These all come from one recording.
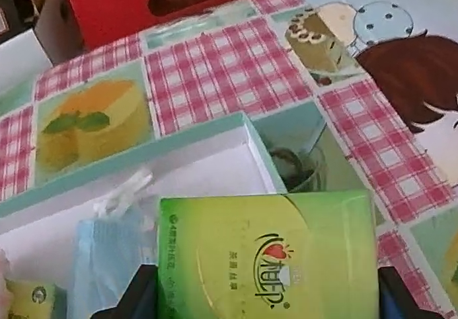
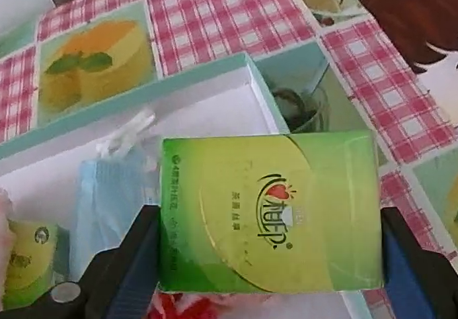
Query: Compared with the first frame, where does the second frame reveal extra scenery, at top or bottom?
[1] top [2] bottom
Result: 2
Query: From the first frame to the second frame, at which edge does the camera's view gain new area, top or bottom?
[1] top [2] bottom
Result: 2
